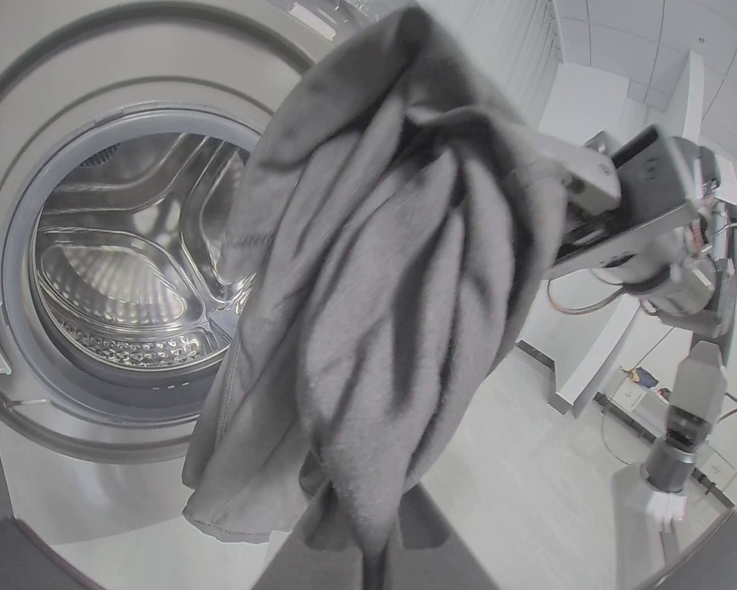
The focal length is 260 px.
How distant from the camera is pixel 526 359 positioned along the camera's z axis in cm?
213.3

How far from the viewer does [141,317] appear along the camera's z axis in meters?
0.401

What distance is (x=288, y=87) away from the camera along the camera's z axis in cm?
18.0

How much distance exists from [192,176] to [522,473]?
1343mm

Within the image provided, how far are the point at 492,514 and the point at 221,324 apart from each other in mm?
908

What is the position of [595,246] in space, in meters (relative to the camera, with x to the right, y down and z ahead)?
(0.120, -0.027, 0.111)

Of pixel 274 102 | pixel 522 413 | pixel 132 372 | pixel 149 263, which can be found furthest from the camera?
pixel 522 413

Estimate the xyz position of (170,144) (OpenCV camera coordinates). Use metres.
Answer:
(-0.321, -0.250, 0.331)

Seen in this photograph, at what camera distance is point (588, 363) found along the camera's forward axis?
1.317 m

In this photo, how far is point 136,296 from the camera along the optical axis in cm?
38.6

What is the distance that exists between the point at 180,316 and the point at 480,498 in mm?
965

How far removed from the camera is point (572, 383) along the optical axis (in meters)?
1.383

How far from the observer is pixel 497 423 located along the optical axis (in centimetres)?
106.5

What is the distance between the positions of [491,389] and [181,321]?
58.36 inches

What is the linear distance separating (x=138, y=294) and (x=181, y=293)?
0.091 metres

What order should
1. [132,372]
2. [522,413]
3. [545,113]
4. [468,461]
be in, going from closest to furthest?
[132,372] → [468,461] → [522,413] → [545,113]

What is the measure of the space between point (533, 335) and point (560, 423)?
1137mm

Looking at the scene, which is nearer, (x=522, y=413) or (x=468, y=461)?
(x=468, y=461)

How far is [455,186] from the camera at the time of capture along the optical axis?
7.4cm

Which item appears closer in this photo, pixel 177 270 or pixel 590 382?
pixel 177 270

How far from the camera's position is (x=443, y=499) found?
1.971 ft

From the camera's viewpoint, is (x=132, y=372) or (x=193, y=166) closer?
(x=132, y=372)

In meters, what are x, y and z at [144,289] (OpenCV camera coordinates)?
(-0.422, -0.016, 0.400)
